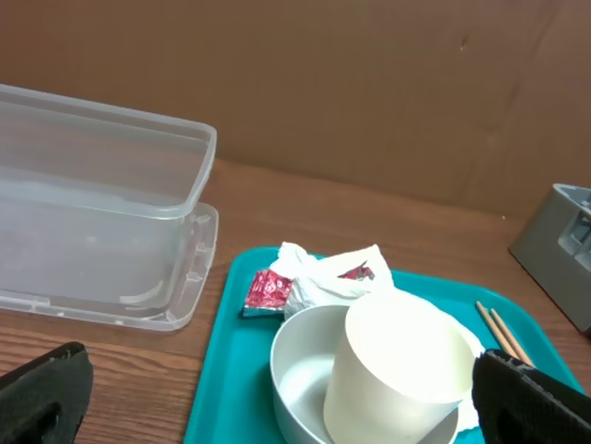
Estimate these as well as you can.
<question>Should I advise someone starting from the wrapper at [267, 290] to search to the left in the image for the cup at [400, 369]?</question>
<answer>no</answer>
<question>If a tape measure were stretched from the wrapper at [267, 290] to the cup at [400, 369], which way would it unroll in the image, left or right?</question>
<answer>right</answer>
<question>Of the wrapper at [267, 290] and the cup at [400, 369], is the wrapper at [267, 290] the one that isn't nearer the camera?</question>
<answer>yes</answer>
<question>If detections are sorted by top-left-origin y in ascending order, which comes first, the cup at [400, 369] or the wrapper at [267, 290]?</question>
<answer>the wrapper</answer>
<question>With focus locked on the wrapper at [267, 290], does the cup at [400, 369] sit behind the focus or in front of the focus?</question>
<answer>in front of the focus</answer>
